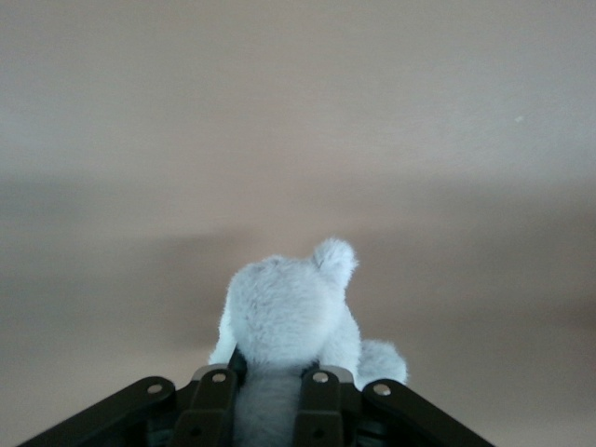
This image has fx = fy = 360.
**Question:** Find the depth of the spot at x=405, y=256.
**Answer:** Roughly 32.0 cm from the viewpoint.

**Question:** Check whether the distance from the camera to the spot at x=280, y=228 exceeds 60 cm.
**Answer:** no

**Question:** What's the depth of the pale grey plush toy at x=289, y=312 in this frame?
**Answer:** The pale grey plush toy at x=289, y=312 sits about 14.0 cm away.

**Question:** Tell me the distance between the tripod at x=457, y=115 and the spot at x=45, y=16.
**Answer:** This photo doesn't show any tripod.

